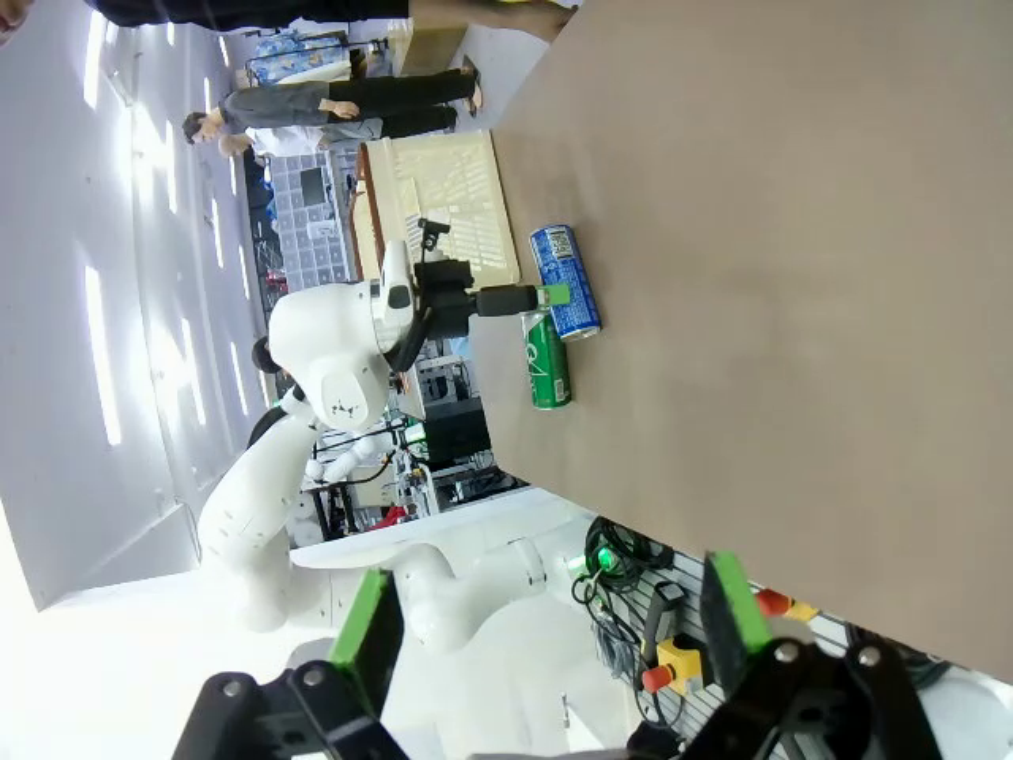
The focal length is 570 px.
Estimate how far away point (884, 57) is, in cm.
22.4
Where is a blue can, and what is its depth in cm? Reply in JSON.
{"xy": [554, 244], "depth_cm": 63.2}
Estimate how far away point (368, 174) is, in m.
0.768
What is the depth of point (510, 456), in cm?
110.1
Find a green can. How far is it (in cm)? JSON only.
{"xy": [543, 376], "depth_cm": 73.5}
